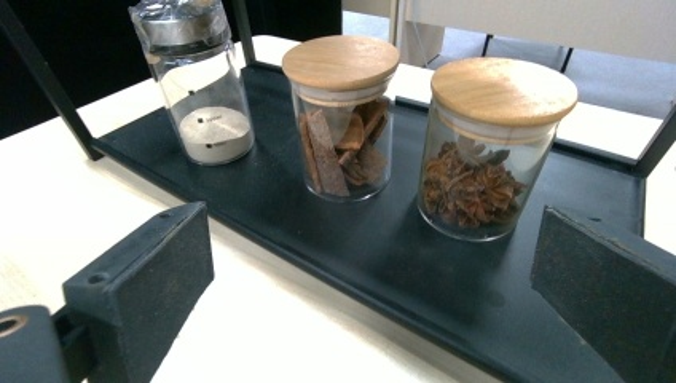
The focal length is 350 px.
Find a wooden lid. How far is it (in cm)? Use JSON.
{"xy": [506, 91], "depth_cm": 16.3}
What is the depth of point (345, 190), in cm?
23.1
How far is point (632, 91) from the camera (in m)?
1.70
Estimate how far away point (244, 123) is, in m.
0.27
